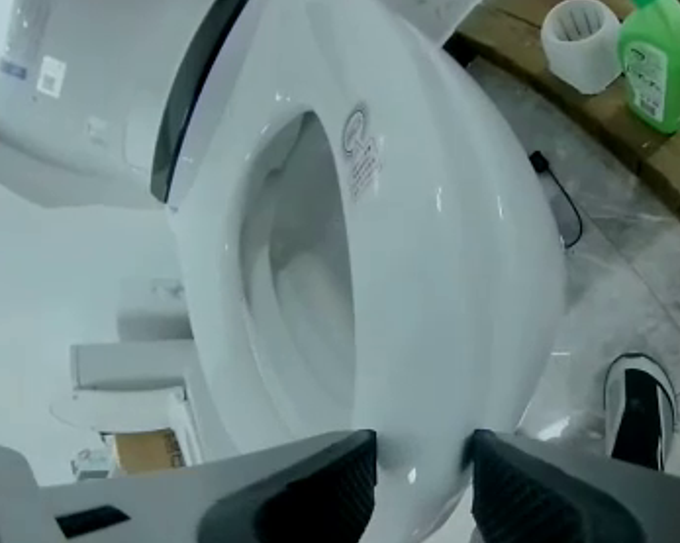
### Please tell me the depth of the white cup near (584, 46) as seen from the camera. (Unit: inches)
9.2in.

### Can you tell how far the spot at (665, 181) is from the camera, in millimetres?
224mm.

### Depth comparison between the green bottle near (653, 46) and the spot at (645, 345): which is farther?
The spot at (645, 345).

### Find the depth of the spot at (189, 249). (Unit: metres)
0.365m.

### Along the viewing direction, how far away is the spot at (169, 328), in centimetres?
101.3cm.

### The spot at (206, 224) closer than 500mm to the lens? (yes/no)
Yes.

